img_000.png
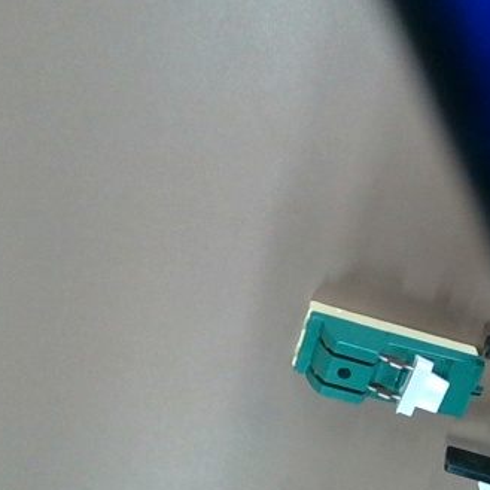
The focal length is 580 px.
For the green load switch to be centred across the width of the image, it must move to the left.
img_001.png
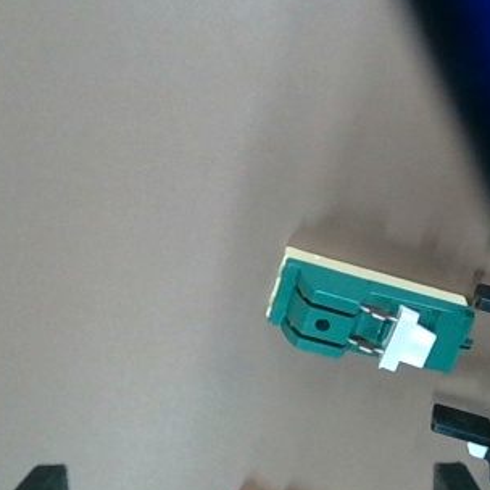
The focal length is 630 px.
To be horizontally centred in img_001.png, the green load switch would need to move left.
